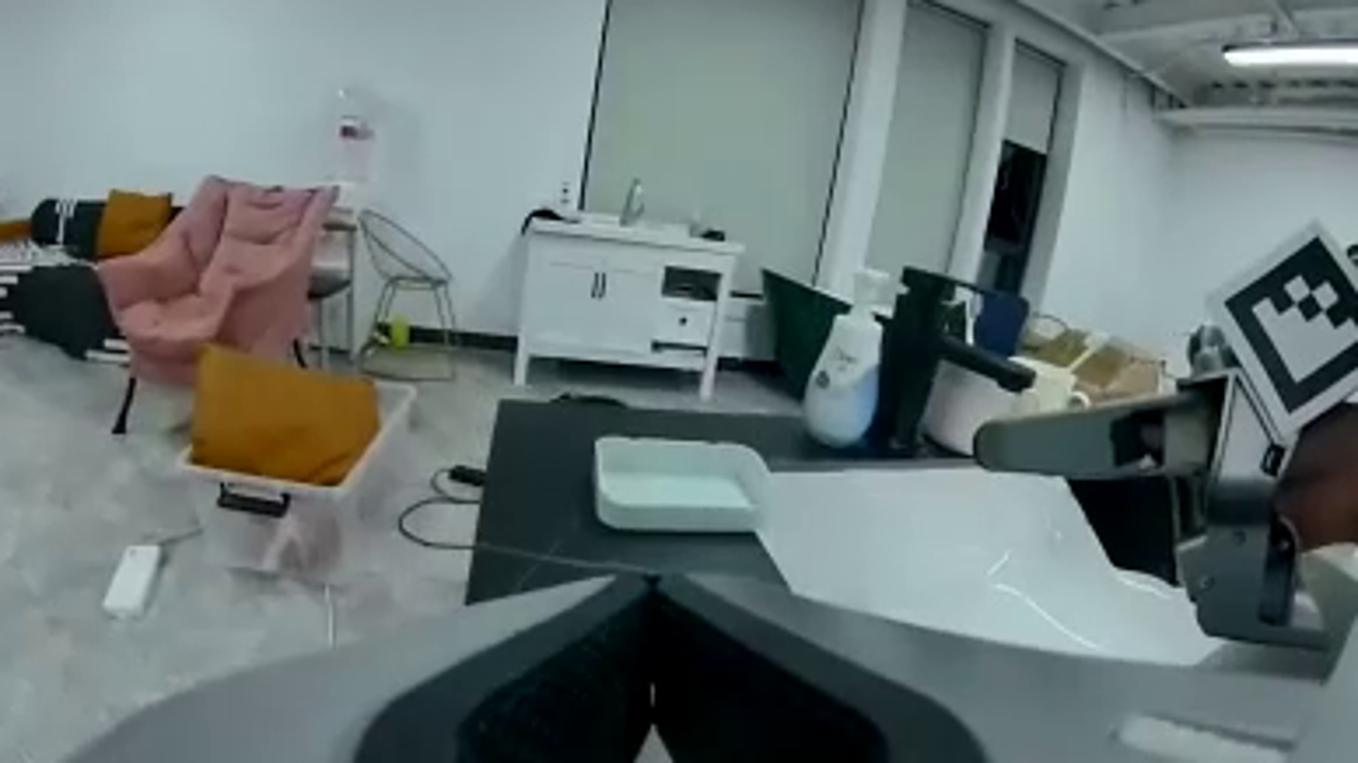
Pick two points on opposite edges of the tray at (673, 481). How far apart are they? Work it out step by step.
Actual size ≈ 12.8 cm
Opposite edges: (592, 481), (763, 491)
Size in the image = √((763 - 592)² + (491 - 481)²) = 171 px
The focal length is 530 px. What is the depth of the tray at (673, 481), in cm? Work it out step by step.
Depth = focal length · actual size / size in the image = 530 · 12.8 / 171 = 39.7 cm
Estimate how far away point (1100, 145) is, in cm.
323.6
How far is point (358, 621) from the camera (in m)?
1.004
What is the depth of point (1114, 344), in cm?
239.2
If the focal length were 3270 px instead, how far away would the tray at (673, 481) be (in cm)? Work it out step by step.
Depth = focal length · actual size / size in the image = 3270 · 12.8 / 171 = 244.8 cm
